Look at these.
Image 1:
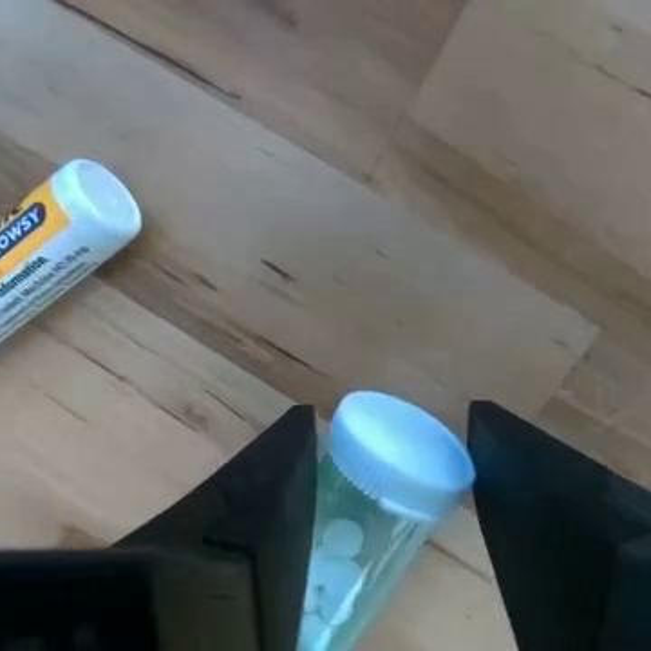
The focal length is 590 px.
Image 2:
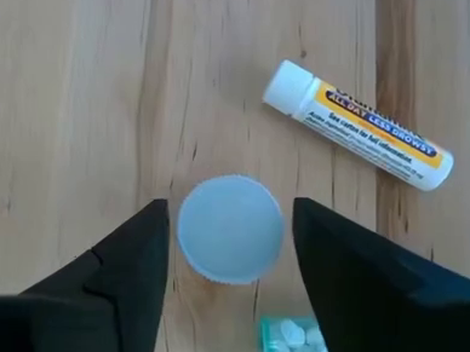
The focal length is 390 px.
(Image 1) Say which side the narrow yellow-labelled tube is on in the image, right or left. left
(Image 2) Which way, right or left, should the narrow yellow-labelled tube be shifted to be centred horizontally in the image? left
